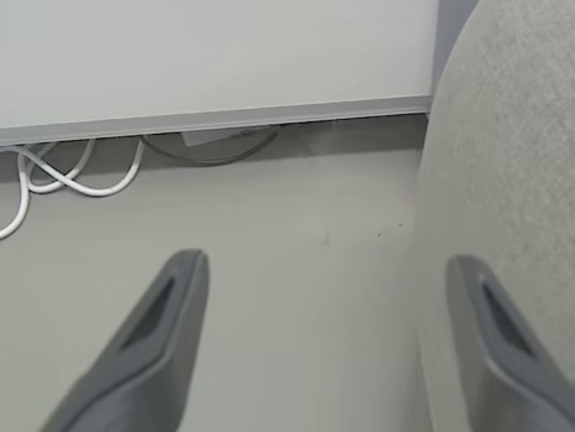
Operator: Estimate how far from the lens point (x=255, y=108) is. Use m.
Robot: 0.622 m
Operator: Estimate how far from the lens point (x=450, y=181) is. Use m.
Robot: 0.259 m
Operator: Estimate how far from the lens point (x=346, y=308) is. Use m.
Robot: 0.521 m
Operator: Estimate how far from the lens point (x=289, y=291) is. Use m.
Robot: 0.542 m
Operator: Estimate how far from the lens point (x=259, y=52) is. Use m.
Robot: 0.582 m
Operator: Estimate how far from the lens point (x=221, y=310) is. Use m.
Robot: 0.530 m
